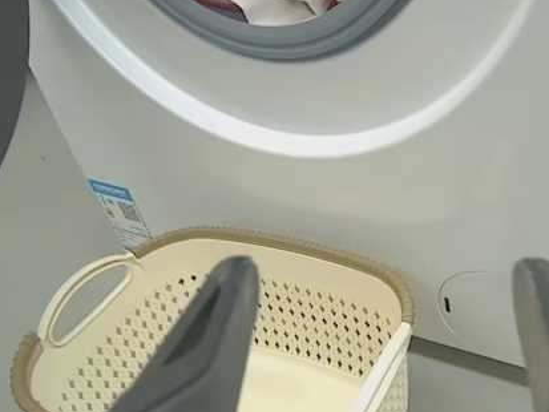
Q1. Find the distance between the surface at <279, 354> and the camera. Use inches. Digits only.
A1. 25

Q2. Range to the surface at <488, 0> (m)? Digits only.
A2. 0.40

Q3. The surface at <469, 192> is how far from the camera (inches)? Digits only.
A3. 19

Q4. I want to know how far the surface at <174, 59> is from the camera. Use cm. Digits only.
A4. 59

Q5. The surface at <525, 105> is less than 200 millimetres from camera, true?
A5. no

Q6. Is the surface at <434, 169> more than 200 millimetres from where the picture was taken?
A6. yes

